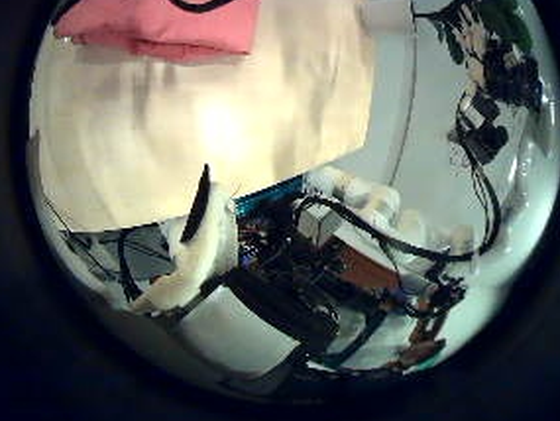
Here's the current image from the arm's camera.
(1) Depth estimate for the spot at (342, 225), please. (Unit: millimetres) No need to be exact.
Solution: 1717 millimetres
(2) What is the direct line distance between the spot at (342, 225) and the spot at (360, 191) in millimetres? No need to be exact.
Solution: 1407 millimetres
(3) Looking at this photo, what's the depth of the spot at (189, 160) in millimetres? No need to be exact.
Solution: 239 millimetres
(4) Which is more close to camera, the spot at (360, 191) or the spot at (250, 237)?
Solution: the spot at (360, 191)
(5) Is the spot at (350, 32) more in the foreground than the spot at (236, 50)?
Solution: no
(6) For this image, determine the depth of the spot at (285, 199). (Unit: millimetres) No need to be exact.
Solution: 553 millimetres
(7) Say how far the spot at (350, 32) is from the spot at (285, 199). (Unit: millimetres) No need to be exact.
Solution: 646 millimetres
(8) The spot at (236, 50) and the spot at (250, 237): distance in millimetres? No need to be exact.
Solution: 623 millimetres
